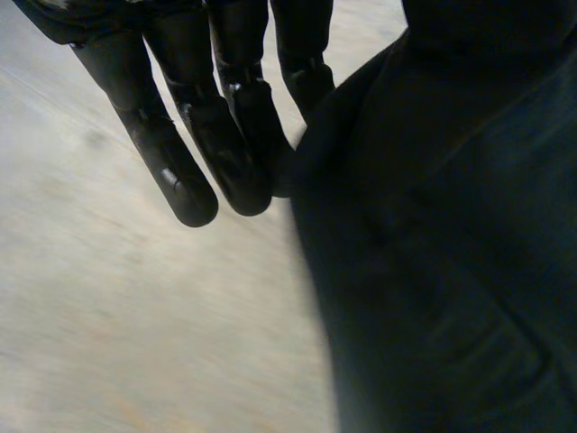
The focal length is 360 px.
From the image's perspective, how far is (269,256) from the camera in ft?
2.078

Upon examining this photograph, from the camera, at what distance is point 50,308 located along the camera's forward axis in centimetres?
64.5

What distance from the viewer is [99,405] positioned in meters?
0.576

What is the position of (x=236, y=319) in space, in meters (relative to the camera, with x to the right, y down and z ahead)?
(-0.088, 0.168, 0.593)

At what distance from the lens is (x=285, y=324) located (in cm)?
57.8

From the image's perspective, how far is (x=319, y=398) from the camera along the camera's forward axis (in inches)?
20.68

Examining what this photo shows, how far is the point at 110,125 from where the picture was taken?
0.783 metres

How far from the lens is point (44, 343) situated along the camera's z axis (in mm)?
622

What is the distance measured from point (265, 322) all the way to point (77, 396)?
0.337 meters

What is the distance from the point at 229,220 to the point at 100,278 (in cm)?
26.4

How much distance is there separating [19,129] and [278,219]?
0.640 metres

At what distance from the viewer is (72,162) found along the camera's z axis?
747 millimetres

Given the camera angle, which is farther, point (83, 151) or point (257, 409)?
point (83, 151)

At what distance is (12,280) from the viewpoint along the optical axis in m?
0.669

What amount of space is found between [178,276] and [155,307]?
66 mm

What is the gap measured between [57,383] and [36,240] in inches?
11.00

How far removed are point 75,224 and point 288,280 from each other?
1.471 ft

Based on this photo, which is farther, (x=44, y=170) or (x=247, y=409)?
(x=44, y=170)

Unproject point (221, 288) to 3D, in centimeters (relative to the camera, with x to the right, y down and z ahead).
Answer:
(-11.9, 12.1, 62.1)

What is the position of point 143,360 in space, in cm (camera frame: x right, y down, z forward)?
(-24.7, 23.9, 59.6)

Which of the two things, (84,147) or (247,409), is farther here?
(84,147)
